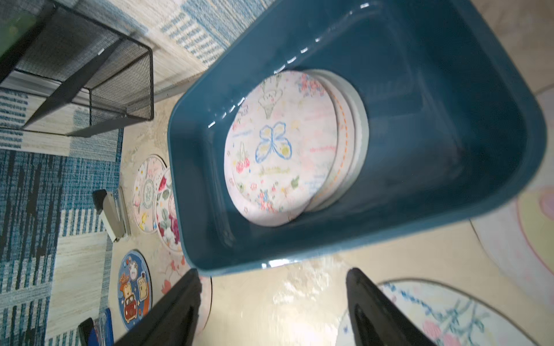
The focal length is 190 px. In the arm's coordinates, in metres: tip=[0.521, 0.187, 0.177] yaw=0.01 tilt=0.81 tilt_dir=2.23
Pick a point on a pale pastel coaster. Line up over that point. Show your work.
Pale pastel coaster: at (281, 148)
Going straight down, the gripper lands at: (327, 249)
Gap right in the image ≈ -0.079 m
Gap up in the image ≈ 0.107 m
Image right, in the arm's axes = (cos(yaw), sin(yaw)) = (cos(0.01), sin(0.01)) = (1.000, 0.010)
Image up, in the arm's axes = (-sin(yaw), cos(yaw)) = (-0.010, 1.000)
Move = gap right × image right + gap up × image up = -0.079 × (1.000, 0.010) + 0.107 × (-0.010, 1.000) = (-0.080, 0.106) m
New position = tip + move = (0.521, 0.187) + (-0.080, 0.106) = (0.441, 0.293) m
Length of the move = √((-0.080)² + 0.106²) = 0.133 m
Lined up to begin with (within 0.02 m)? 0.133 ≥ 0.02, so no
